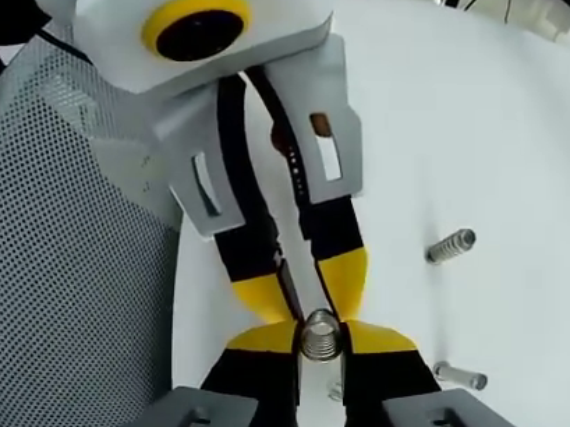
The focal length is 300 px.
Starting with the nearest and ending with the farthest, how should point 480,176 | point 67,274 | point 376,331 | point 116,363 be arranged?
1. point 376,331
2. point 67,274
3. point 116,363
4. point 480,176

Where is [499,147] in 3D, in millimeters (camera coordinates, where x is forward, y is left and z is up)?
(249, -227, 68)

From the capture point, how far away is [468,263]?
211 millimetres

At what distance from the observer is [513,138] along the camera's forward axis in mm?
252

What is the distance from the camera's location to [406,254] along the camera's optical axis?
218 millimetres

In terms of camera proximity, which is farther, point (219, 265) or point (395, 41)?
point (395, 41)

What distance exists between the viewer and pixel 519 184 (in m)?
0.233

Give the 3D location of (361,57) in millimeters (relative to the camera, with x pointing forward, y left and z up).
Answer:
(295, -85, 177)

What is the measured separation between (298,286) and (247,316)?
4.4cm

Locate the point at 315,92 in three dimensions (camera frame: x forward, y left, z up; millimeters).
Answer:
(103, -11, 45)

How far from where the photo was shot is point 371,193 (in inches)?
9.34

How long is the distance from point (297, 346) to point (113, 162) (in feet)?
0.611

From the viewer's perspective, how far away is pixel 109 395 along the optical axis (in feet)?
0.535

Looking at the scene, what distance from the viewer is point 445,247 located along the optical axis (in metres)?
0.185

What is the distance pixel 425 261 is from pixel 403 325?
0.054 m

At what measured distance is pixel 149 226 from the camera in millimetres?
228

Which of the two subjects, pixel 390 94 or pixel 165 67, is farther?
pixel 390 94

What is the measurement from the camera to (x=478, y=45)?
309 millimetres

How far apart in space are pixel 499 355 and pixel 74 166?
1.166 ft

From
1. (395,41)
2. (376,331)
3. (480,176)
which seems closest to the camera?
(376,331)

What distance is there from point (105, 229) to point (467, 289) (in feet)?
0.935

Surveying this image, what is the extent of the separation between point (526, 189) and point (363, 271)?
0.813 feet

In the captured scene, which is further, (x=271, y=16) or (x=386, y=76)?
(x=386, y=76)
